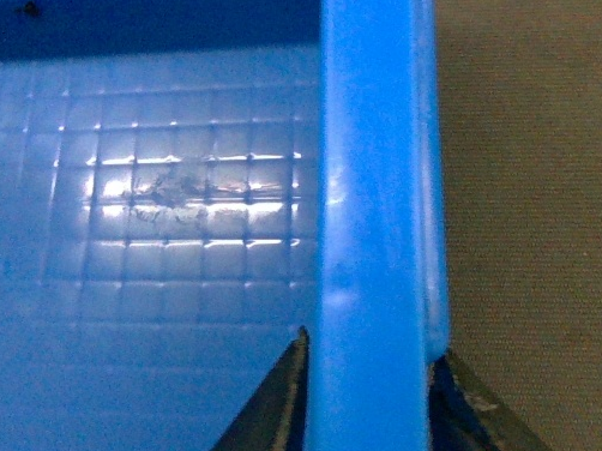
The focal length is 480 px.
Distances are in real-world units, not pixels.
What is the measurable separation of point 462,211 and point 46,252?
21.0 cm

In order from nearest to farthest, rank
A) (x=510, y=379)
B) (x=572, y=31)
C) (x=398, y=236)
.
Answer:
1. (x=398, y=236)
2. (x=510, y=379)
3. (x=572, y=31)

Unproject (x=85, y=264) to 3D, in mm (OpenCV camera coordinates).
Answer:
(-106, 19, 239)

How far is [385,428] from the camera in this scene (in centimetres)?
6.8

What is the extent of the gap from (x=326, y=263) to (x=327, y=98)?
0.026 m

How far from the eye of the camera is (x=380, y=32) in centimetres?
7.6

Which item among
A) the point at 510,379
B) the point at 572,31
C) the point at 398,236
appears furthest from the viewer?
the point at 572,31

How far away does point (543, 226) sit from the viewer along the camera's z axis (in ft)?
0.764

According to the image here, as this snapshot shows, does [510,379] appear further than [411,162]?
Yes

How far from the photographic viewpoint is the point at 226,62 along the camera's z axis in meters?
0.257

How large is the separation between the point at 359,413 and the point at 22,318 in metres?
0.222

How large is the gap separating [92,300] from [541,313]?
212 millimetres

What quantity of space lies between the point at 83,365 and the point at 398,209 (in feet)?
0.676

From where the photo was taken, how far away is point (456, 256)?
0.763 feet

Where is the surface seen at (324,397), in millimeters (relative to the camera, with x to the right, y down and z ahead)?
(3, 25, 69)

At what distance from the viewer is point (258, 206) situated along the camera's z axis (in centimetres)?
23.5

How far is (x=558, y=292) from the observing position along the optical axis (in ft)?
0.719

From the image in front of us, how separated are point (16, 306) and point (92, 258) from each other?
4.4 cm

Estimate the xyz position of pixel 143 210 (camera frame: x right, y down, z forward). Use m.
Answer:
(-0.079, -0.007, 0.243)

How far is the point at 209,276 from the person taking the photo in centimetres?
22.9

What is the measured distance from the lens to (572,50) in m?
0.260

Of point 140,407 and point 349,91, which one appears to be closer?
point 349,91

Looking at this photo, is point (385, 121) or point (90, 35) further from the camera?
point (90, 35)
